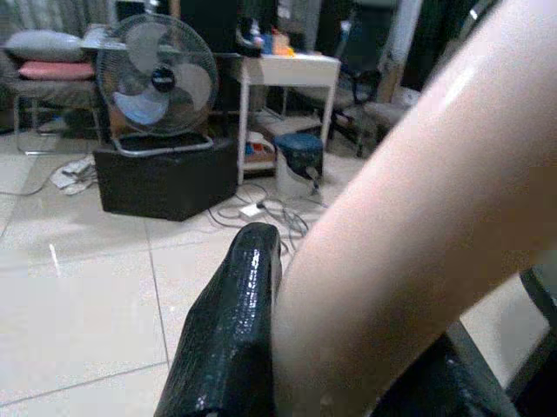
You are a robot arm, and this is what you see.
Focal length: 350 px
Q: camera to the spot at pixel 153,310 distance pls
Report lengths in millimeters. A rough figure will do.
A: 1002mm
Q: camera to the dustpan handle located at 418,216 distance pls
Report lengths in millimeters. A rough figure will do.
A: 56mm
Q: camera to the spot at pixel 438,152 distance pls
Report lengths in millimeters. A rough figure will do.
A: 54mm
